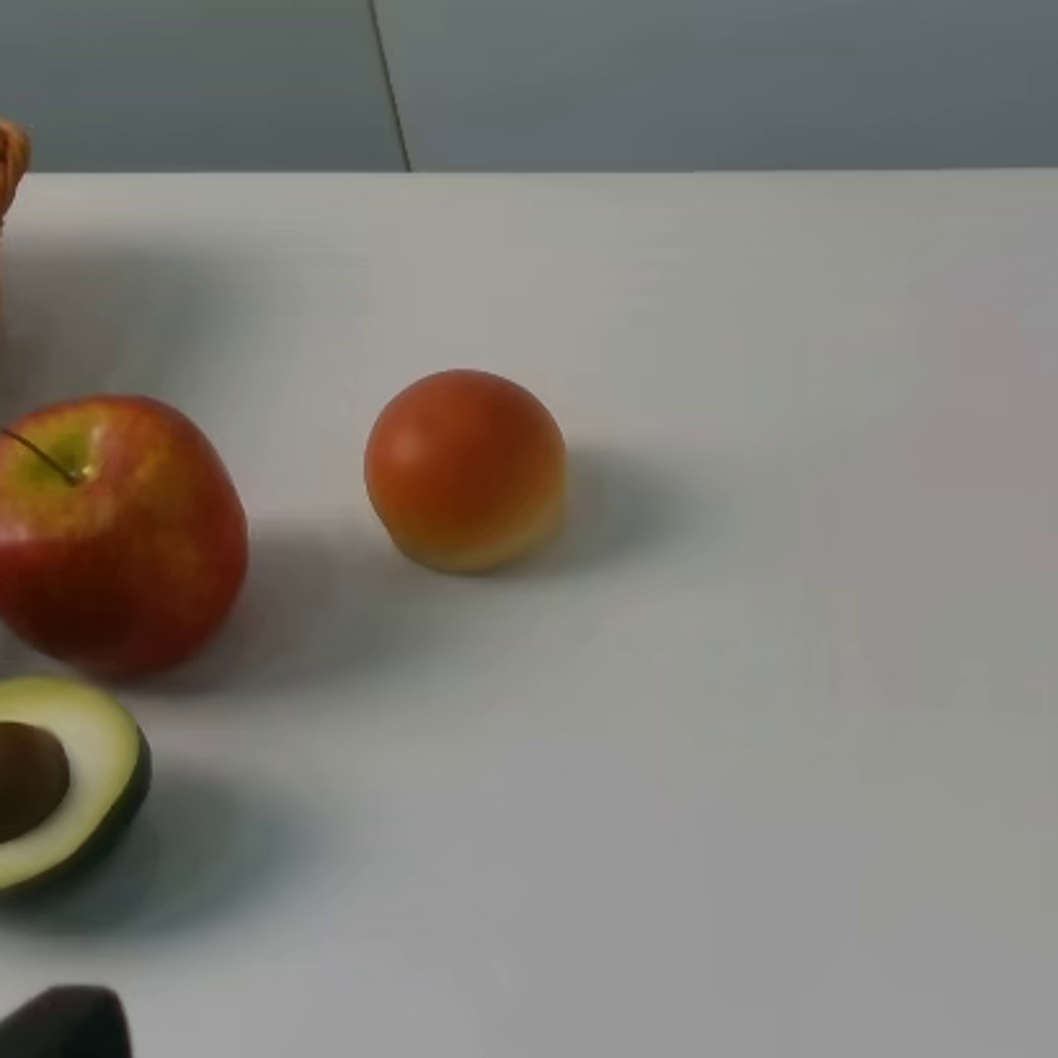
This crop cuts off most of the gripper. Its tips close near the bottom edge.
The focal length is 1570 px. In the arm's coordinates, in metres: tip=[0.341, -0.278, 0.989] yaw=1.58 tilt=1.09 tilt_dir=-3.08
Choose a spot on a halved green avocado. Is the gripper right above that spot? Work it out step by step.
Halved green avocado: at (19, 780)
Where the gripper would land: below the picture
Offset right in the picture ≈ -0.191 m
Offset up in the picture ≈ 0.181 m
Picture right, in the arm's axes = (cos(yaw), sin(yaw)) = (cos(1.58), sin(1.58)) = (-0.009, 1.000)
Picture up, in the arm's axes = (-sin(yaw), cos(yaw)) = (-1.000, -0.009)
Move = offset right * picture right + offset up * picture up = -0.191 * (-0.009, 1.000) + 0.181 * (-1.000, -0.009) = (-0.179, -0.193) m
New position = tip + move = (0.341, -0.278) + (-0.179, -0.193) = (0.162, -0.471) m
Distance to move = sqrt((-0.179)^2 + (-0.193)^2) = 0.263 m
Lined up (within 0.02 m)? 0.263 >= 0.02, so no
